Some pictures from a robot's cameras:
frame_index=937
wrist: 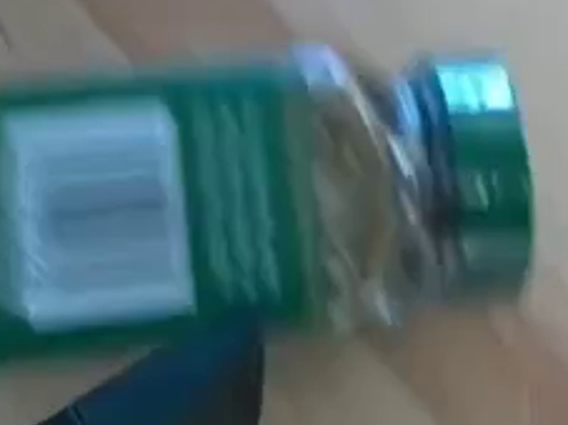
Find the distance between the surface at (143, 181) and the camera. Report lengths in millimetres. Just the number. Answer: 120
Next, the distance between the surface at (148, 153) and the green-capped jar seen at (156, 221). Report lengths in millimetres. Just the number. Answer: 10
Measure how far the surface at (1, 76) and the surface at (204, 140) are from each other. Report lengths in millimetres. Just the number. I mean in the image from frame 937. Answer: 64
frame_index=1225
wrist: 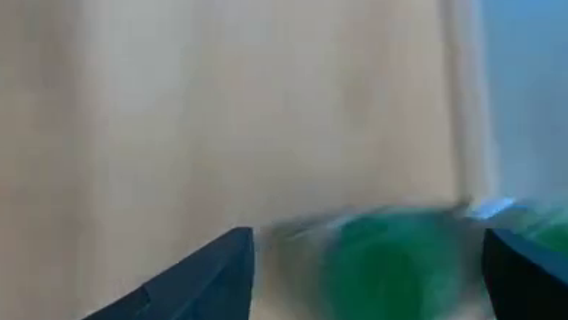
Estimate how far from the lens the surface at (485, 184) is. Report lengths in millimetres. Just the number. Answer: 265
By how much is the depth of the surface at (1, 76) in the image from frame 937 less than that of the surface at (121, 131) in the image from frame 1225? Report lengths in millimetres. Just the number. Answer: 65
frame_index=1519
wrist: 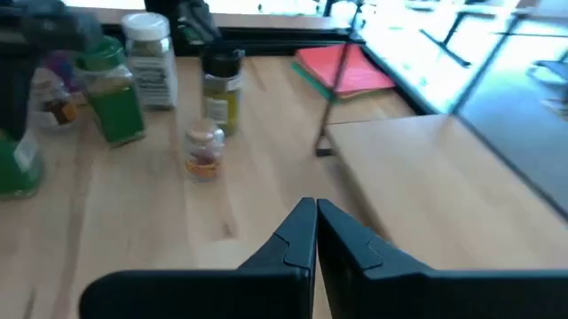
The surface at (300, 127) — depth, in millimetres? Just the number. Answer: 394
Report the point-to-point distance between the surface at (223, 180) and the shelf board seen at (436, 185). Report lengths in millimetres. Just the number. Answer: 223
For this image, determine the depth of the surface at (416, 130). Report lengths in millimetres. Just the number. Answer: 352
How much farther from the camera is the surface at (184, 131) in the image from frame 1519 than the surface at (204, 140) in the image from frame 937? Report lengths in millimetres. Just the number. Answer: 234
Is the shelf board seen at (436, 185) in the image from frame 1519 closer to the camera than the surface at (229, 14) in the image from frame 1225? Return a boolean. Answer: false
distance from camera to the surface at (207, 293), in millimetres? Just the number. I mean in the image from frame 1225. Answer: 77
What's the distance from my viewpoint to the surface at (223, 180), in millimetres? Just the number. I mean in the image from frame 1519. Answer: 311
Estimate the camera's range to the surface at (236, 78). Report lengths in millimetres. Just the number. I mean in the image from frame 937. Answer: 123
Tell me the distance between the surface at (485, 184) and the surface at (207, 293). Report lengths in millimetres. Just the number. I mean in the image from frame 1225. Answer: 230
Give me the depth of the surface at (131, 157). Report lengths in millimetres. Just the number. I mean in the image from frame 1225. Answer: 229
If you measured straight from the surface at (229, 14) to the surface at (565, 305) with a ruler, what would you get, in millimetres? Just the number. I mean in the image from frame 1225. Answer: 212
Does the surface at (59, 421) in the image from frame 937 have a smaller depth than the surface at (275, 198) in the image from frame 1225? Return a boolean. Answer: true
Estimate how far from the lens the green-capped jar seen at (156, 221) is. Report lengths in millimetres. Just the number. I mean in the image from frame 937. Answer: 119
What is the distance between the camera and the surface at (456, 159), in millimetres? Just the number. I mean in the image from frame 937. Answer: 121
